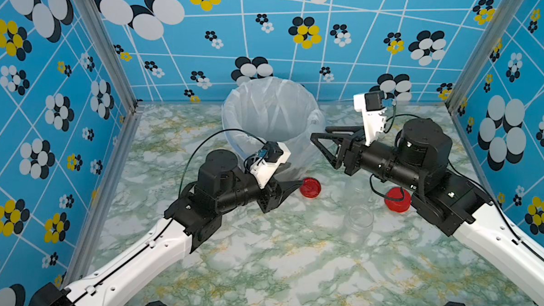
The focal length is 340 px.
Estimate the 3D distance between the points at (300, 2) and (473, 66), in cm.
61.4
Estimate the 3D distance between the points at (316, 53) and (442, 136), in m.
0.69
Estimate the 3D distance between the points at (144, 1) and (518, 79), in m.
1.09
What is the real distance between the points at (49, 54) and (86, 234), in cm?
50.7
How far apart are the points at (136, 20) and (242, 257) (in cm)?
75.1
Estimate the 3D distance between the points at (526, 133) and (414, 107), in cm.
36.6
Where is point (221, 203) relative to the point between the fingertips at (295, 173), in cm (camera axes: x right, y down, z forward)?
-14.6, 4.2, -11.0
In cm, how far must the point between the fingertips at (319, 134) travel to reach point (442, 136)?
22.9
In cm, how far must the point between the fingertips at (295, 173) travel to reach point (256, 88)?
29.1
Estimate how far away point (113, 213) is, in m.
0.96
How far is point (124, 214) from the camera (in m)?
0.96
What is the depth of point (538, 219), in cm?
86.9
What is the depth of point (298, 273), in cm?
85.3
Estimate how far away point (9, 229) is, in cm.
70.5
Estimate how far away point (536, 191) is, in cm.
88.5
